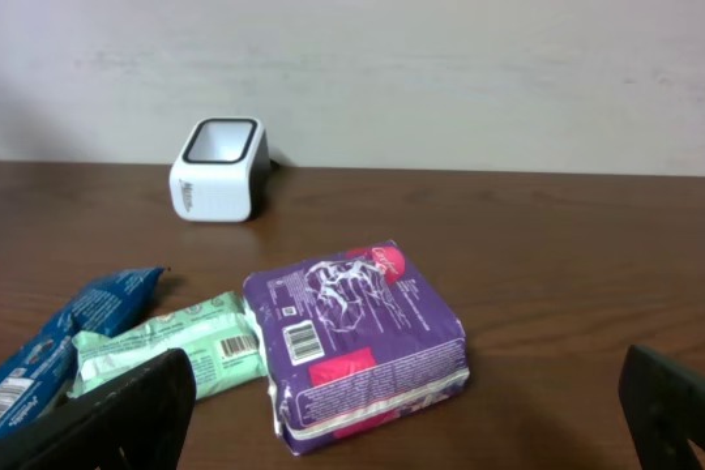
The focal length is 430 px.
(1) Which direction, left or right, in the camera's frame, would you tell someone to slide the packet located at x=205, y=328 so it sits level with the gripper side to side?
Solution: right
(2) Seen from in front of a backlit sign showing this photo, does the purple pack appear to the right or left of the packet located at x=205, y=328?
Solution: right
